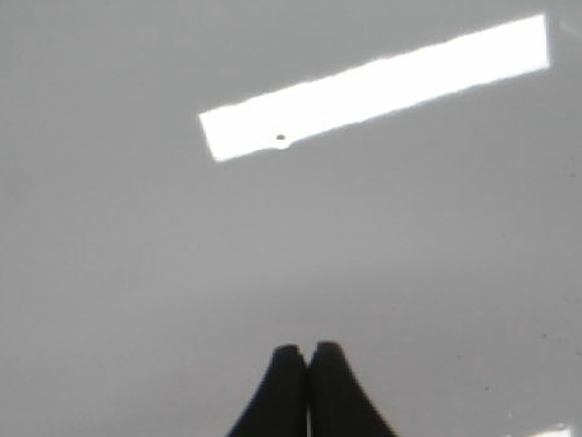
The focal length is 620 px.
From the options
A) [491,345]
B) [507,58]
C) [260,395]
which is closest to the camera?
[260,395]

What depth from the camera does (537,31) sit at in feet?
0.75

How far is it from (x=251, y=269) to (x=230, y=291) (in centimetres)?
1.1

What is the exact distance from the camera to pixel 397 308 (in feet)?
0.70

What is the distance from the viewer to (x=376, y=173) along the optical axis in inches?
8.93

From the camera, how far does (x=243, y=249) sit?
8.97 inches

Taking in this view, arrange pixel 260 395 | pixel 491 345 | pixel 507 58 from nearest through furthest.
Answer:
1. pixel 260 395
2. pixel 491 345
3. pixel 507 58

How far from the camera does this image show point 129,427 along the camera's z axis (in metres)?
0.22

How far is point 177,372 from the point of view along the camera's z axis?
21.9cm

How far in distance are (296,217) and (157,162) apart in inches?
2.33

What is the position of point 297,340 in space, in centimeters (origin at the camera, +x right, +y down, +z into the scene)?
(0.2, 4.2, 21.7)

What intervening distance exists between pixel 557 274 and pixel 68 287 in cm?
17.3

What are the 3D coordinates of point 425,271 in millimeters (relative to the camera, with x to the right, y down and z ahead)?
(46, 18, 215)

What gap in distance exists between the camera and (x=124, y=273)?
0.23 m

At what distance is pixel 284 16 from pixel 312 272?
10.4 centimetres

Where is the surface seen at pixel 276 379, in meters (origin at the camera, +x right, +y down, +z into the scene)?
(-0.002, 0.025, 0.097)

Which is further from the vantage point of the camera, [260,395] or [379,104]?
[379,104]

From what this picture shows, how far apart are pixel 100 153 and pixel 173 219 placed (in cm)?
4.2

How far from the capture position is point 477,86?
229mm

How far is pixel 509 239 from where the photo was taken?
0.21m

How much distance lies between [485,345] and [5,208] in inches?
7.29

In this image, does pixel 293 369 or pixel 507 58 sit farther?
pixel 507 58

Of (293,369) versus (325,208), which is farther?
(325,208)
